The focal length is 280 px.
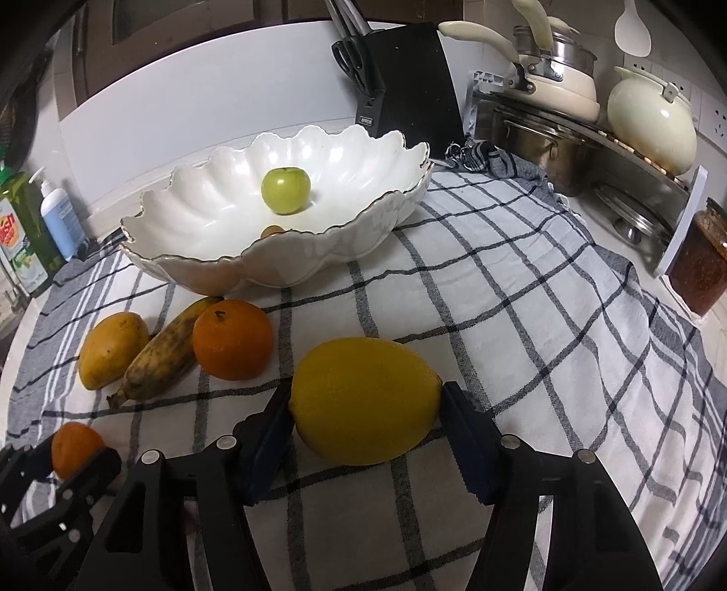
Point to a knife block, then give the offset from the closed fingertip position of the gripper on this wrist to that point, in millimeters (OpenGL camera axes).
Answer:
(409, 82), offset (53, 334, -140)

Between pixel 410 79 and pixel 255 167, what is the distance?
0.764 feet

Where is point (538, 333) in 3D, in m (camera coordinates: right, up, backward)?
(0.117, -0.015, -0.167)

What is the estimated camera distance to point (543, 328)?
17.1 centimetres

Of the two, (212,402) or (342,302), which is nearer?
(212,402)

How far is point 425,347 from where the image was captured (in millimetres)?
163

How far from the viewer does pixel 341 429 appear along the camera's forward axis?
0.291ft

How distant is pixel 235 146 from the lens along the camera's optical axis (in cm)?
34.9

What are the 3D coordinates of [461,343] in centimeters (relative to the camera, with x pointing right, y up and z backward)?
(5.8, -1.9, -16.5)

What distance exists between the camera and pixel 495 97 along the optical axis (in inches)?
12.55

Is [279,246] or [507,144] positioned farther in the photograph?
[507,144]

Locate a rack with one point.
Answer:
(622, 145)

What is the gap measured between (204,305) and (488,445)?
0.17 metres

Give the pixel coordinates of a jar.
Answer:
(700, 264)

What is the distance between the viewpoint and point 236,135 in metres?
0.34

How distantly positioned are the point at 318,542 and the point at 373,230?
16.6cm

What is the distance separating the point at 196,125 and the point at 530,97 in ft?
1.66

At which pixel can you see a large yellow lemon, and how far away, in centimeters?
(366, 400), 9.0 centimeters

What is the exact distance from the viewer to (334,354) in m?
0.10

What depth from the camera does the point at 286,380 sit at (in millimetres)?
150

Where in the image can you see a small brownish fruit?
[273, 231]

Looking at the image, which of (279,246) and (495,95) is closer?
(279,246)
